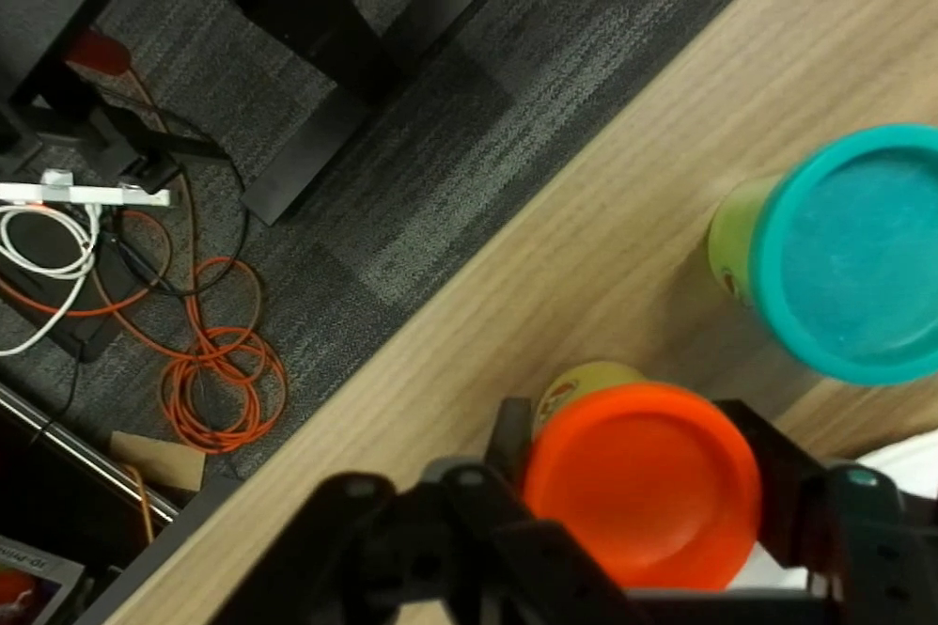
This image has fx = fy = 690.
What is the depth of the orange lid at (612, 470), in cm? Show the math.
True size ≈ 5.2 cm
Edge pixels: (533, 437), (757, 531)
Size in pixels = √((757 - 533)² + (531 - 437)²) = 243 px
Depth = focal length × true size / size in pixels = 690 × 5.2 / 243 = 14.8 cm
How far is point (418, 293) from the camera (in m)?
1.272
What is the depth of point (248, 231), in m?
1.248
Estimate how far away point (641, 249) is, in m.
0.187
